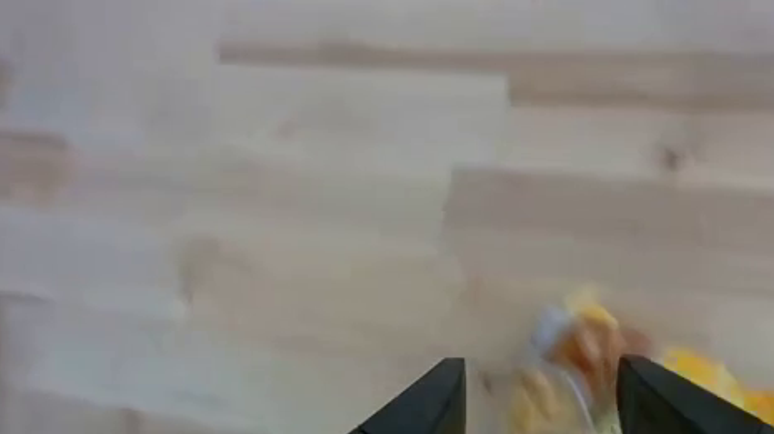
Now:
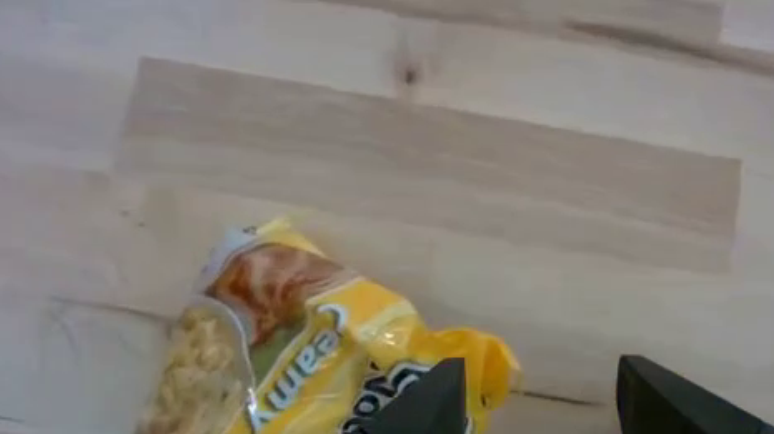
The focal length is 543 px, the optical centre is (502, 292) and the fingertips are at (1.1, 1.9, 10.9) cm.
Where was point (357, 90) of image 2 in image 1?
[627, 178]
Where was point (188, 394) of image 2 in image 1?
out of view
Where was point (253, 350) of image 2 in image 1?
[591, 407]
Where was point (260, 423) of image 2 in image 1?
out of view
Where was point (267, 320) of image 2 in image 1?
[600, 383]
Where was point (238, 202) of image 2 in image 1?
[538, 278]
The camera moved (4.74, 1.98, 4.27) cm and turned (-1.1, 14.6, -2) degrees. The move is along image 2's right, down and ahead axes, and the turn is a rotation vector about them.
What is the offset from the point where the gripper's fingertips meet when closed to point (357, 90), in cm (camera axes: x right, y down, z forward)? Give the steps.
Match in image 1: (627, 178)
Lens distortion: small
With the camera's turn undone = (627, 178) rotated by (1.1, -14.6, 2) degrees = (491, 172)
Disparity in x = 491 - 357 = 134 px
Pixels from centre = 491 - 502 = -11 px
Depth = (focal length * move right - pixels from centre * move ahead) / disparity = (543 * 4.74 - (-11) * 4.27) / 134 = (2573.82 - (-46.97)) / 134 = 2620.79 / 134 = 19.6 cm
Right of the camera = (x - centre x) * depth / focal length = (357 - 502) * 19.6 / 543 = -5.2 cm
Down from the camera = (y - centre y) * depth / focal length = (90 - 292) * 19.6 / 543 = -7.3 cm
From the fingertips = (right, down, depth) - fingertips = (-5.2, -7.3, 19.6) - (1.1, 1.9, 10.9) = (-6.3, -9.2, 8.7) cm
Would closing now pinch that exact spot? no
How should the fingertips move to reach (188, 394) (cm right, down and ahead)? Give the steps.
Match in image 1: out of view, so can't triangulate
Depth: about 14.0 cm
Right of the camera = (x - centre x) * depth / focal length = (188 - 502) * 14.0 / 543 = -8.1 cm
Down from the camera = (y - centre y) * depth / focal length = (394 - 292) * 14.0 / 543 = 2.6 cm
From the fingertips = (right, down, depth) - fingertips = (-8.1, 2.6, 14.0) - (1.1, 1.9, 10.9) = (-9.2, 0.7, 3.1) cm
Would closing now pinch that exact spot? no
